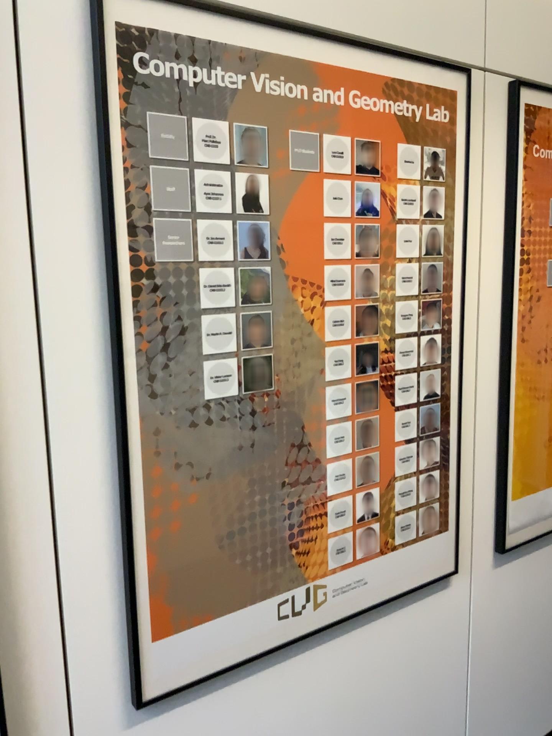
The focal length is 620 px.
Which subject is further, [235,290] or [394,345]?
[394,345]

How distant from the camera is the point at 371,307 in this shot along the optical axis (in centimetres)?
139

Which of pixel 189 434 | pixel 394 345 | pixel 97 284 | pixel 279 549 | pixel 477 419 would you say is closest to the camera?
pixel 97 284

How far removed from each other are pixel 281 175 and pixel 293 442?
1.82 ft

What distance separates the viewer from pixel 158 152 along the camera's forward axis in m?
1.08

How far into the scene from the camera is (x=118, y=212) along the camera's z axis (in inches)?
41.4

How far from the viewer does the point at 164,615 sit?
3.89 feet

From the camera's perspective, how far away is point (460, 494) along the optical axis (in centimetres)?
167

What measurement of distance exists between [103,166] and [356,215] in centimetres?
56

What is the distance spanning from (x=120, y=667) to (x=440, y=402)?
0.94m

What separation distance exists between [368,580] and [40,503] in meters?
0.82

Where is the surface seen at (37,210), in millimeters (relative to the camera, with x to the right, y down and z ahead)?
(-385, -243, 1000)

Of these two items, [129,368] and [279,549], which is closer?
[129,368]

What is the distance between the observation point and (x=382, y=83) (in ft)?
4.42

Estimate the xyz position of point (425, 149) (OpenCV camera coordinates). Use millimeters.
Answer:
(353, -493, 1444)

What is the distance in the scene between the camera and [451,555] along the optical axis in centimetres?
168

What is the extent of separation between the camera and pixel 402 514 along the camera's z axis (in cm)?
153

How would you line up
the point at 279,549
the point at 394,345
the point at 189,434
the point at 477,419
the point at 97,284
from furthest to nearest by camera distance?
the point at 477,419
the point at 394,345
the point at 279,549
the point at 189,434
the point at 97,284

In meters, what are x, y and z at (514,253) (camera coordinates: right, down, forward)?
(0.65, -0.29, 1.68)

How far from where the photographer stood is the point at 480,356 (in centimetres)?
165

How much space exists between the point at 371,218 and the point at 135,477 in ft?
2.44

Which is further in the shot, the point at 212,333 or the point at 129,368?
the point at 212,333

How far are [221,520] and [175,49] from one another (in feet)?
2.90
